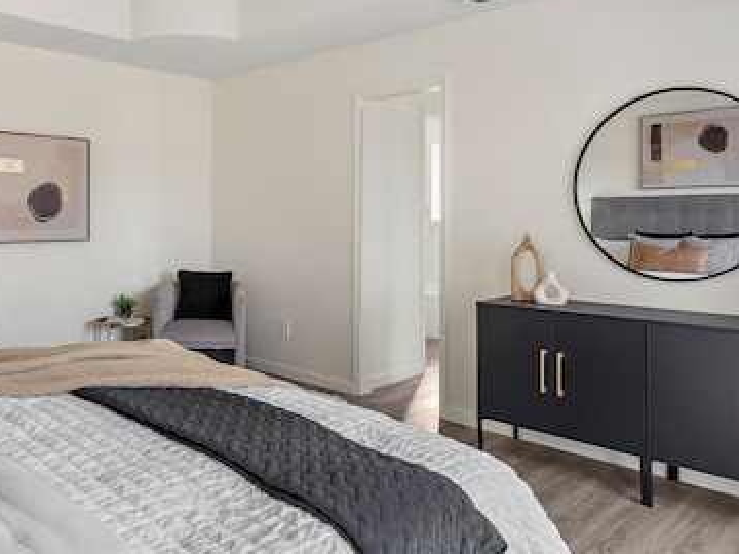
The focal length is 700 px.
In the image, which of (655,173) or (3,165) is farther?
(3,165)

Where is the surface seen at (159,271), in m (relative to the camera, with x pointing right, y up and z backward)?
(-1.68, 0.04, -5.37)

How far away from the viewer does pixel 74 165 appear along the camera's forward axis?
4722 millimetres

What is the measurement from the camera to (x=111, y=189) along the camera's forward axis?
500 cm

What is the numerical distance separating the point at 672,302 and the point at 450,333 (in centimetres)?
125

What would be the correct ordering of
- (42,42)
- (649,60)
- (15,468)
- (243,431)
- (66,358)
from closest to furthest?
(15,468) < (243,431) < (66,358) < (649,60) < (42,42)

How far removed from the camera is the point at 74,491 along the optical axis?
1.44 m

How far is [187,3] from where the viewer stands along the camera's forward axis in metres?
4.22

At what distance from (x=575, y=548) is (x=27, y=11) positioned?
3.92m

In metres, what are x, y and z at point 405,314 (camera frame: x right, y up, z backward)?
(0.25, -0.28, -5.37)

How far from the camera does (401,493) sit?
4.99 ft

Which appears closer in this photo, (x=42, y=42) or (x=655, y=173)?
(x=655, y=173)

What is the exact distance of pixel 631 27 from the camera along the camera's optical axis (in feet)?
11.6

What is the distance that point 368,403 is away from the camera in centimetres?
473

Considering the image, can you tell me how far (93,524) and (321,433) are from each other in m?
0.68

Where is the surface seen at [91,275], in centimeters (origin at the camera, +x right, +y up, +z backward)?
(-206, 0, -493)

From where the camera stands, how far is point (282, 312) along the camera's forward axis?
5309mm

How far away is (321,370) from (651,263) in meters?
2.41

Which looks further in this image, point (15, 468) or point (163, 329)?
point (163, 329)

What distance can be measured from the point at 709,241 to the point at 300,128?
274 centimetres

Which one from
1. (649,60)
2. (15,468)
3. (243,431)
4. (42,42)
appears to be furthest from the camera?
(42,42)

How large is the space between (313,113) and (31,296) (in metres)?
2.36

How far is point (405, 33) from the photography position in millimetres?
4344
